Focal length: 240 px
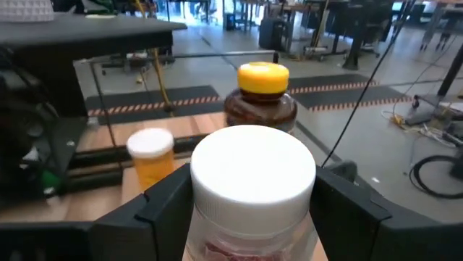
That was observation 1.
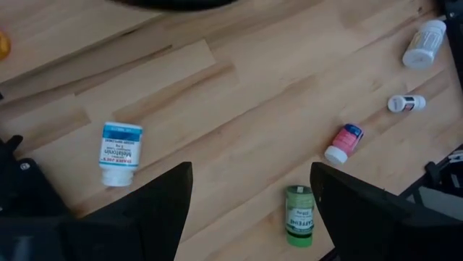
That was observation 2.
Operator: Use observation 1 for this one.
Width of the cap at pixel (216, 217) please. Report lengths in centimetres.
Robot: 4.4
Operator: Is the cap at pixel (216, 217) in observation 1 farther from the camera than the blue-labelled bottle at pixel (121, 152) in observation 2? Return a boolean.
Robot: false
